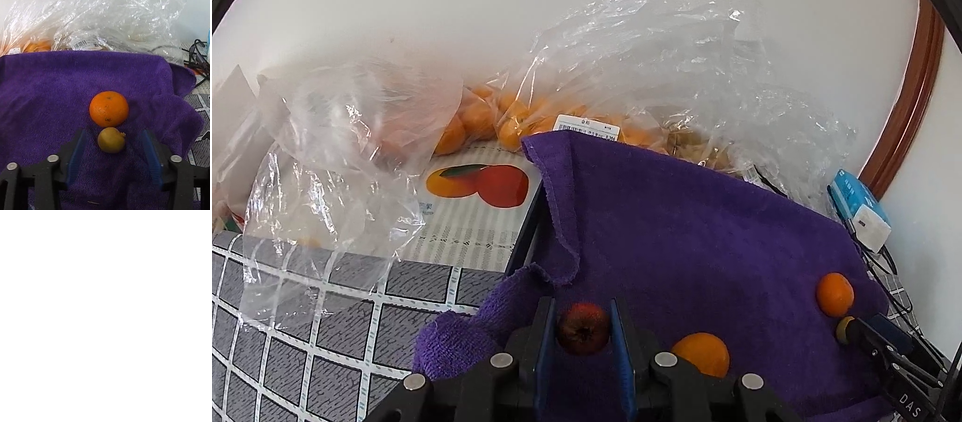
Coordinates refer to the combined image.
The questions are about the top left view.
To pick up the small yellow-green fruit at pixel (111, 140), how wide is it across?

2.6 cm

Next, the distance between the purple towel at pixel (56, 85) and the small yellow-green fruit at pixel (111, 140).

13.3 cm

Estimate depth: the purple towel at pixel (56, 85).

20.7 cm

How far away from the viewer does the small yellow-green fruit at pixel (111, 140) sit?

12.2 cm

